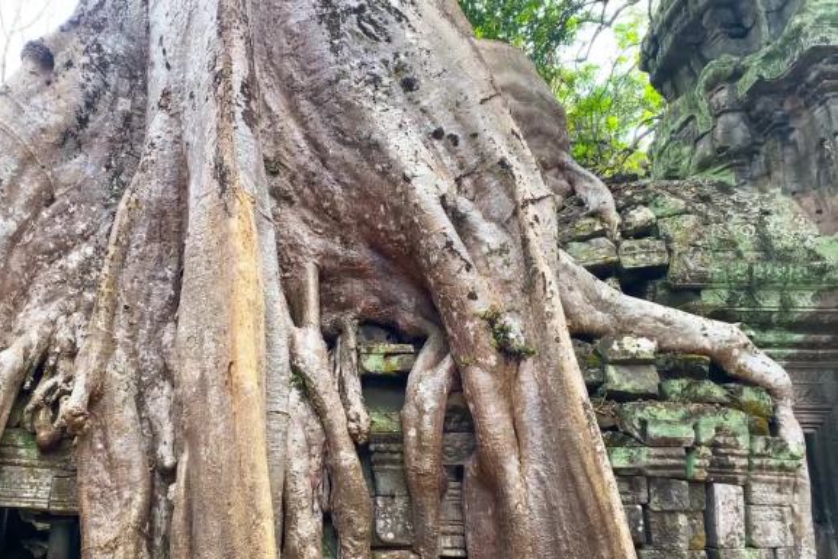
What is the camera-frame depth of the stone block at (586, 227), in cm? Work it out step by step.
Edges: (559, 235), (606, 226)
True size parallel to the image plane: about 24.1 cm
Size in pixels = sqrt((606 - 559)^2 + (235 - 226)^2) = 48 px
Focal length: about 780 px
Distance = focal length * true size / size in pixels = 780 * 24.1 / 48 = 391.6 cm
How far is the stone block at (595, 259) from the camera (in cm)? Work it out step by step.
Edges: (564, 244), (611, 274)
True size parallel to the image plane: about 26.9 cm
Size in pixels = sqrt((611 - 564)^2 + (274 - 244)^2) = 56 px
Distance = focal length * true size / size in pixels = 780 * 26.9 / 56 = 374.7 cm
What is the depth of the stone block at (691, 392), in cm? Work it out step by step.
Edges: (660, 388), (729, 393)
True size parallel to the image plane: about 28.4 cm
Size in pixels = sqrt((729 - 660)^2 + (393 - 388)^2) = 69 px
Distance = focal length * true size / size in pixels = 780 * 28.4 / 69 = 321.0 cm
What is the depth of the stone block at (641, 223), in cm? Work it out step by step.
Edges: (621, 221), (656, 221)
True size parallel to the image plane: about 17.9 cm
Size in pixels = 656 - 621 = 35 px
Distance = focal length * true size / size in pixels = 780 * 17.9 / 35 = 398.9 cm
